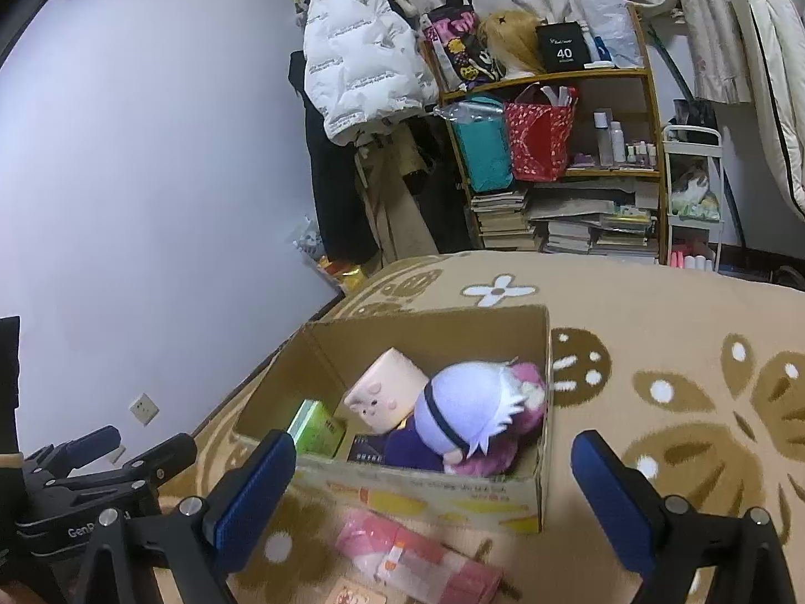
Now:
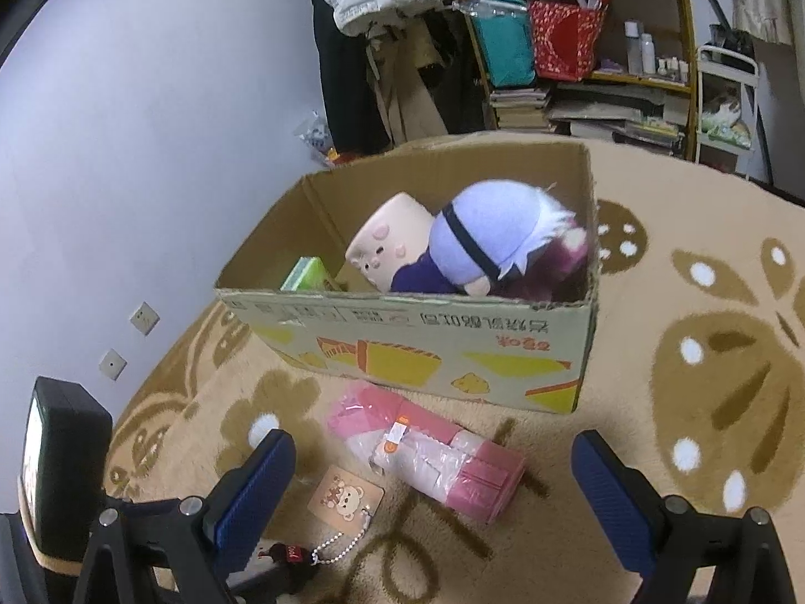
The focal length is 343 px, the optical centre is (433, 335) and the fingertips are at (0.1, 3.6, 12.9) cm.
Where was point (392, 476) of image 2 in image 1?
[392, 587]
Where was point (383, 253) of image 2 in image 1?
[378, 405]
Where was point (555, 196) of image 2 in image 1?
[516, 369]
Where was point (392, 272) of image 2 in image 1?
[385, 421]
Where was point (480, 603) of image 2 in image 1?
out of view
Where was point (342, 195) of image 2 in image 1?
[338, 342]
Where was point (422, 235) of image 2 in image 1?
[410, 393]
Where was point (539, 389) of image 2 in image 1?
[508, 520]
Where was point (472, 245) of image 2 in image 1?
[447, 428]
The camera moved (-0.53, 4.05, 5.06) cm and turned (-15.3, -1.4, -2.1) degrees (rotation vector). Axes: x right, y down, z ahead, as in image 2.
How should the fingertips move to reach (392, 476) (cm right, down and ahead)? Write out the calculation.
Match in image 1: (392, 587)
Lens distortion: too large to triangulate
Depth ≈ 20.9 cm
Right of the camera ≈ -2.7 cm
Down from the camera ≈ 9.1 cm
Offset = (right, down, depth) - fingertips = (-2.7, 9.1, 20.9) - (0.1, 3.6, 12.9) = (-2.8, 5.5, 8.0) cm
Between the fingers? no
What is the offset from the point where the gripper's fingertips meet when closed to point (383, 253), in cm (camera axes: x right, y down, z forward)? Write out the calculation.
Match in image 1: (378, 405)
Lens distortion: too large to triangulate
Depth ≈ 24.7 cm
Right of the camera ≈ -3.7 cm
Down from the camera ≈ -6.1 cm
Offset = (right, down, depth) - fingertips = (-3.7, -6.1, 24.7) - (0.1, 3.6, 12.9) = (-3.8, -9.7, 11.8) cm
Between the fingers? no
